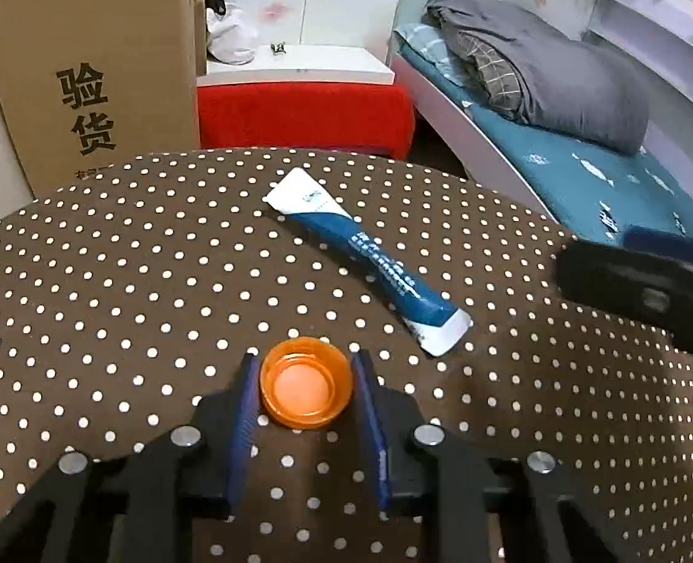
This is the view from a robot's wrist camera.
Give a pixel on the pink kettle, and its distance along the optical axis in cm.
I don't see the pink kettle anywhere in the frame.

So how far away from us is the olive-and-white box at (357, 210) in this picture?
I can't tell, because I don't see any olive-and-white box.

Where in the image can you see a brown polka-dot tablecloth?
(55, 320)

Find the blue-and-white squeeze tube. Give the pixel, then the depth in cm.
(371, 253), 15.2 centimetres

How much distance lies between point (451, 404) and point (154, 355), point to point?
The real-world distance between point (451, 404) and point (154, 355) is approximately 11.1 centimetres.

